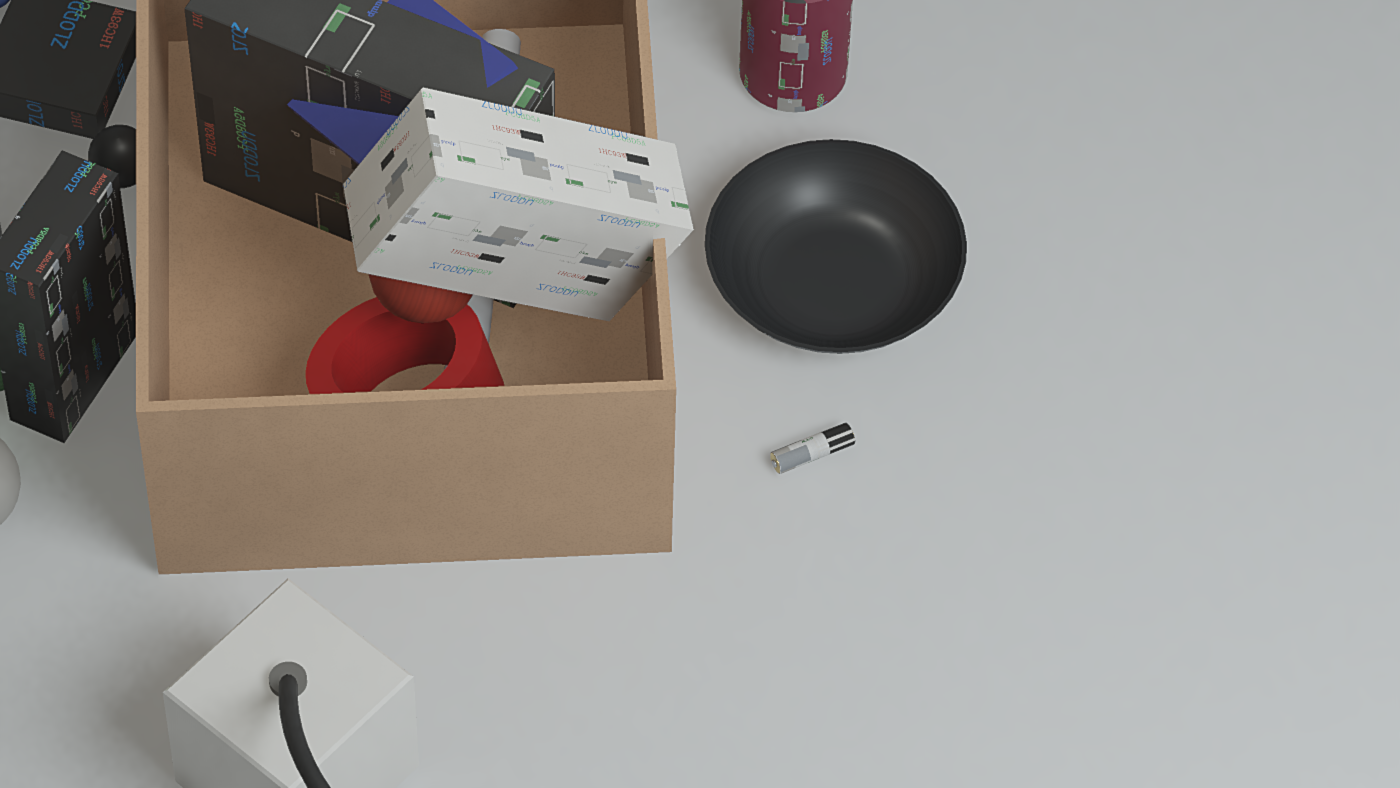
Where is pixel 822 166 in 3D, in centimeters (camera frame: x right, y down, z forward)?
(7.5, -14.0, 293.1)

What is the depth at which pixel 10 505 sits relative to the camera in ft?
9.085

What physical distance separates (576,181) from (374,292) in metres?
0.158

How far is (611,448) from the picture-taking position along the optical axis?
2.704m

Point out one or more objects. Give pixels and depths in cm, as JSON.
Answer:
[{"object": "box", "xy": [64, 296], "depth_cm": 274.3}, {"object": "ball", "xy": [116, 152], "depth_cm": 291.0}]

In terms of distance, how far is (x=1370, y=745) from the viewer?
273.6 centimetres

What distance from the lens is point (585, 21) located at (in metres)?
3.012

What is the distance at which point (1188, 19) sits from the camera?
3032 mm

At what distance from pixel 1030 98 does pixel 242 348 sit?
522 mm

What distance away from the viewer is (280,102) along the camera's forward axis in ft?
9.288

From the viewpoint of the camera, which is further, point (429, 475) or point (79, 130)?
point (79, 130)

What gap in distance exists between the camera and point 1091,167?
296.4cm

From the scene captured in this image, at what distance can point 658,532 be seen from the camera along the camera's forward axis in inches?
109.49

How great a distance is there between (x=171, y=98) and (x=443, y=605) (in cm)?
40.9

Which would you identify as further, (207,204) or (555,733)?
(207,204)

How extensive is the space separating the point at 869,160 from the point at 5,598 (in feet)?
1.941

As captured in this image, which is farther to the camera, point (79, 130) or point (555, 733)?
point (79, 130)

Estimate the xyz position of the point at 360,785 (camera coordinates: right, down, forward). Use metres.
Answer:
(-0.189, 0.218, 2.662)
